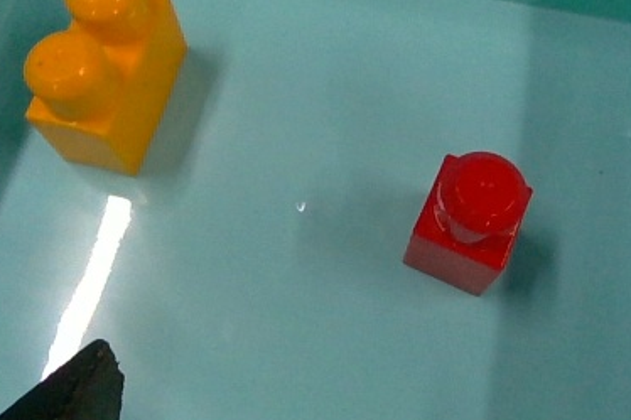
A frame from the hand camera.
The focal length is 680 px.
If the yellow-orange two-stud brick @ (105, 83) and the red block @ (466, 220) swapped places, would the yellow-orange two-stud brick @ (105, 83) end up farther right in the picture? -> Yes.
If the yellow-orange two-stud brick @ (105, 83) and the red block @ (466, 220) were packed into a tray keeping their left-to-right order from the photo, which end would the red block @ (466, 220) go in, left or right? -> Right.
